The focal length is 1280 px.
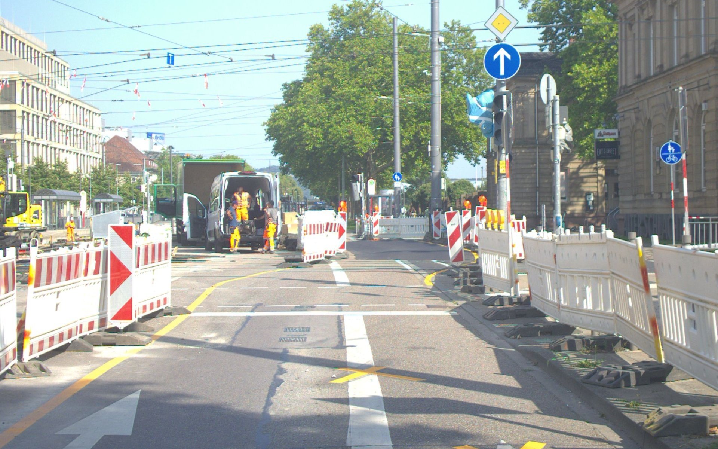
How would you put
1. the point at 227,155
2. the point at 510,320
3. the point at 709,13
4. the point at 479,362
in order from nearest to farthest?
1. the point at 479,362
2. the point at 510,320
3. the point at 709,13
4. the point at 227,155

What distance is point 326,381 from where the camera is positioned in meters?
10.8

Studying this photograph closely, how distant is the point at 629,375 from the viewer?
9.69m

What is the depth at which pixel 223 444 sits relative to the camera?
7982 millimetres

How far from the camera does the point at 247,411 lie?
30.2 ft

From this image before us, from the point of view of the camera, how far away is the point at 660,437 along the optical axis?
7618 millimetres

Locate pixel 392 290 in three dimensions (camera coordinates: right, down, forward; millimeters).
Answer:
(597, 1168, 21196)

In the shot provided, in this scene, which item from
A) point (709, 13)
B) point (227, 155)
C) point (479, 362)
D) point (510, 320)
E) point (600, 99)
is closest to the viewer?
point (479, 362)

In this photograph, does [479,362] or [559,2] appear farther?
[559,2]

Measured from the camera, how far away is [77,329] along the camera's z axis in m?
13.4

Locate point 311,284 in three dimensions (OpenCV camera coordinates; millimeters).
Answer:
(-797, 1139, 22815)

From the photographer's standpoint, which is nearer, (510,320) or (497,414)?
(497,414)

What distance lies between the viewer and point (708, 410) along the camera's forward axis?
27.9 ft

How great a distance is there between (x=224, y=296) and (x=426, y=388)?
34.5 ft

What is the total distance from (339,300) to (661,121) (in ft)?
104

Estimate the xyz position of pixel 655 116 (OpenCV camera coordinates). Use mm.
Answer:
(11349, -3899, 48706)

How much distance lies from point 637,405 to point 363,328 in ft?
21.7

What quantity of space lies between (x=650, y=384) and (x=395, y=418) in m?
2.08

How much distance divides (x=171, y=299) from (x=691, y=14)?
103ft

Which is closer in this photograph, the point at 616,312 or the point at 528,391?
the point at 528,391

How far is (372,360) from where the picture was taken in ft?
39.5

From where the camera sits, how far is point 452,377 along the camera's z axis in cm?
1100

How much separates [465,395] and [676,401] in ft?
5.68
